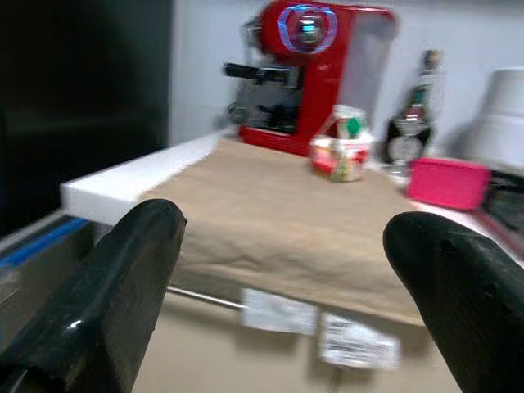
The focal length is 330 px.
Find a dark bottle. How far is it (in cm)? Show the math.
Pixel: (410, 130)
Edge pixels: (394, 161), (437, 72)
Size in the image = √((437 - 394)² + (161 - 72)²) = 99 px
Actual size ≈ 20.2 cm
Distance = focal length × actual size / size in the image = 330 × 20.2 / 99 = 67.3 cm
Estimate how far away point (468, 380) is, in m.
0.068
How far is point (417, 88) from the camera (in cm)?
69.1
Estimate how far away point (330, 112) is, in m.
0.610
